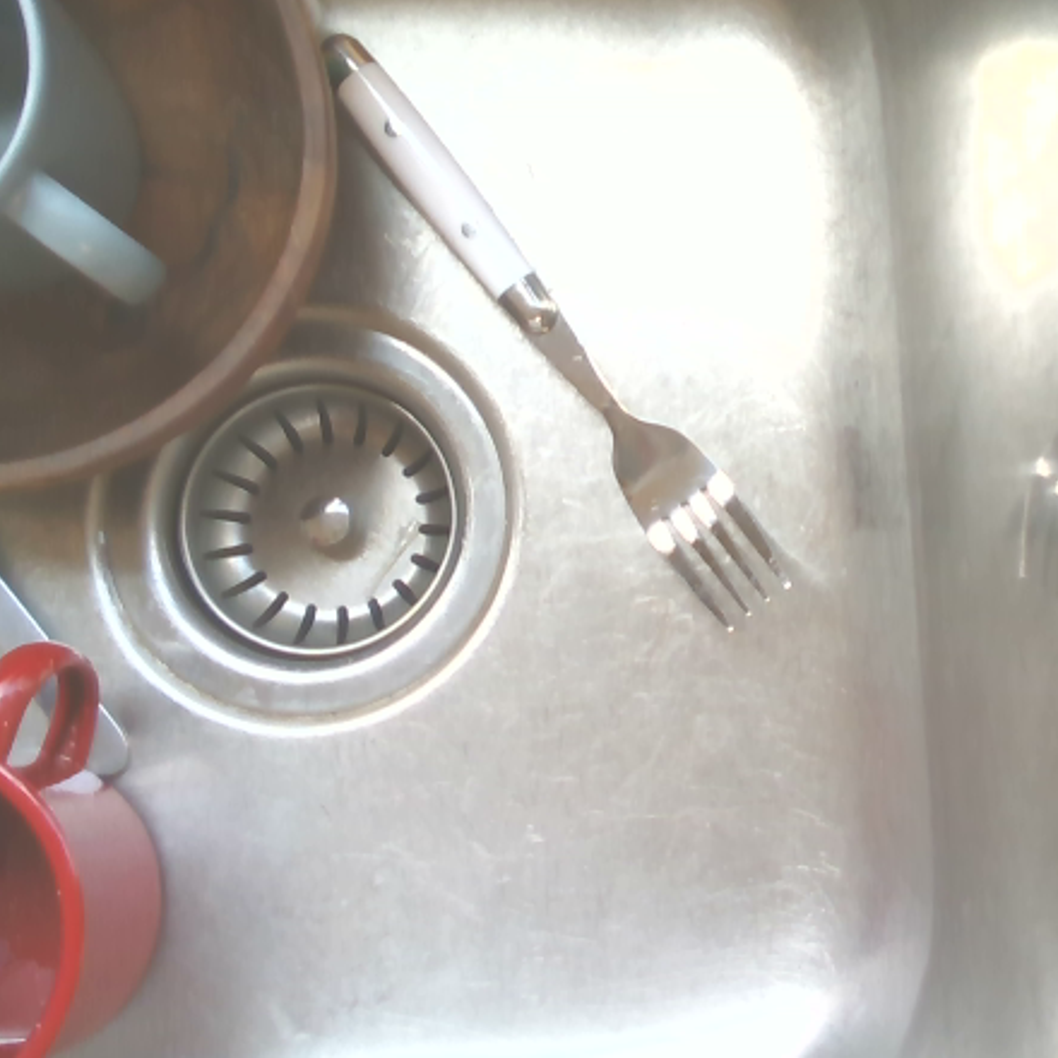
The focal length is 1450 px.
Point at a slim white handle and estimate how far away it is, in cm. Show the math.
Pixel: (390, 121)
Edges: (351, 73), (511, 284)
Size in pixels = √((511 - 351)² + (284 - 73)²) = 265 px
Actual size ≈ 7.1 cm
Depth = focal length × actual size / size in pixels = 1450 × 7.1 / 265 = 38.8 cm
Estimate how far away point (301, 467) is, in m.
0.423
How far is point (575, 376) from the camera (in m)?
0.413
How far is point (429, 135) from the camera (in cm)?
41.1
